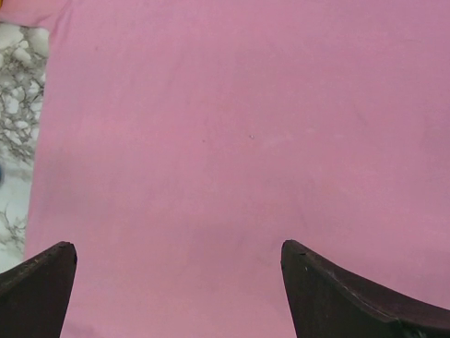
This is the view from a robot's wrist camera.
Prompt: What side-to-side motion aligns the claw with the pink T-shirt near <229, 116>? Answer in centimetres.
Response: 4.4 centimetres right

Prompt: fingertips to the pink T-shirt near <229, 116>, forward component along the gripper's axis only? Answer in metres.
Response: 0.205 metres

